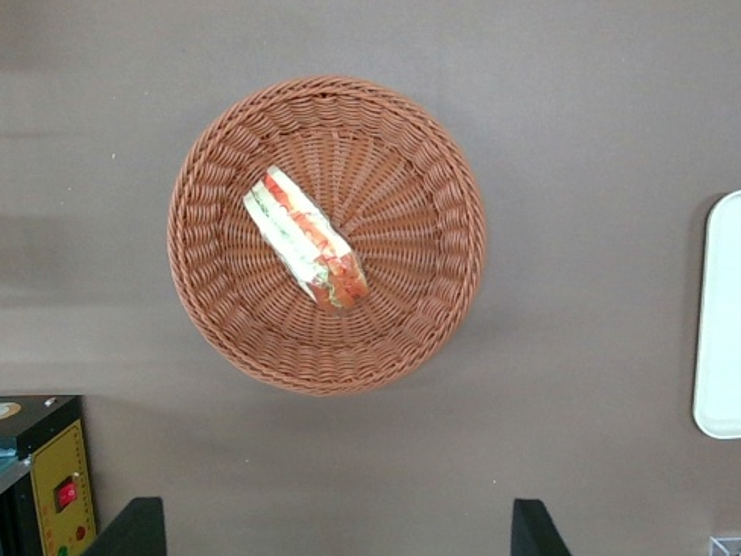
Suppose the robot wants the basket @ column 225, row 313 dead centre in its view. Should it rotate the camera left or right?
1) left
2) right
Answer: 1
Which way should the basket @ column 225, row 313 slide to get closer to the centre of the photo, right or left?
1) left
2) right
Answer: 2
